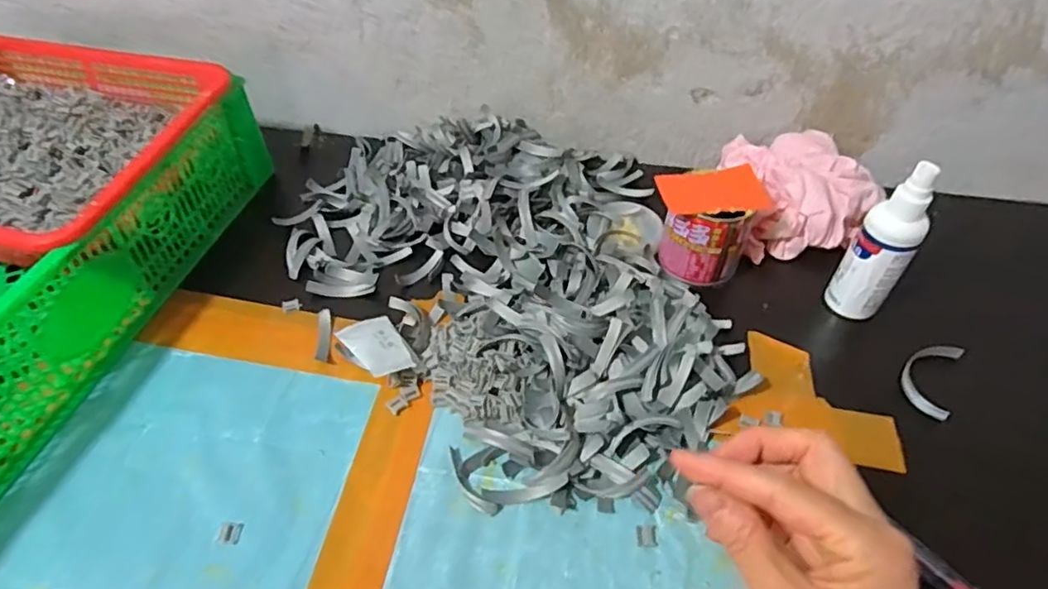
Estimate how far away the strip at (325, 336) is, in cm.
47.3
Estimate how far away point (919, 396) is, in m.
0.44
